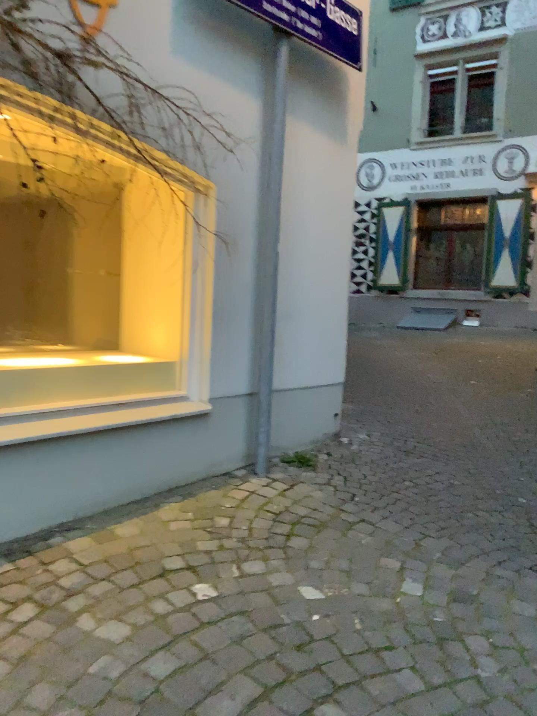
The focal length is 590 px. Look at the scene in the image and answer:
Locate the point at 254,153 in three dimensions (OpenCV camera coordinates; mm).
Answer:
(-67, -1028, 3105)

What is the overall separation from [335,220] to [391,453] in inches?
61.3

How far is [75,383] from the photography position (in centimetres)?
277

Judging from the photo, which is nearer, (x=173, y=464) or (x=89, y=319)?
(x=173, y=464)

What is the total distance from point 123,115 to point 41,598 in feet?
5.80

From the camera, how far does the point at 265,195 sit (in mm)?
3119

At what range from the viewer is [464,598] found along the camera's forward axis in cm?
221

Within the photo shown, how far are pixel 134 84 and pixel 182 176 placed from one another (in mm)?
387

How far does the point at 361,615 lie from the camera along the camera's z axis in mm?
2043

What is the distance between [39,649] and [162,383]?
1500mm

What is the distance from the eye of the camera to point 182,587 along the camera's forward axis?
2.13 m

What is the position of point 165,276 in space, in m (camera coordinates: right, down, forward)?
(-0.55, -0.39, 3.16)

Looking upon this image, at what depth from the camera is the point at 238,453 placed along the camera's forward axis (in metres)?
3.34

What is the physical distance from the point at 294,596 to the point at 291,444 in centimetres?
162

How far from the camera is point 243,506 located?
2.85 metres

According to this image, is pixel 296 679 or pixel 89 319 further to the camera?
pixel 89 319

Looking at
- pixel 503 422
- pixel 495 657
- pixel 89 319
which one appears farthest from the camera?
pixel 503 422

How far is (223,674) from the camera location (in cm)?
171

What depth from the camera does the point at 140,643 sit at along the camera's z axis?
5.92ft

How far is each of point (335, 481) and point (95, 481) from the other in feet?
4.37

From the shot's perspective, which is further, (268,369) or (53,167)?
(268,369)

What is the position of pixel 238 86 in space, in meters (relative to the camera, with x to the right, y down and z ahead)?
(-0.15, -1.35, 3.04)

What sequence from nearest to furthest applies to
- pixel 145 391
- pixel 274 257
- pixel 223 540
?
pixel 223 540
pixel 145 391
pixel 274 257
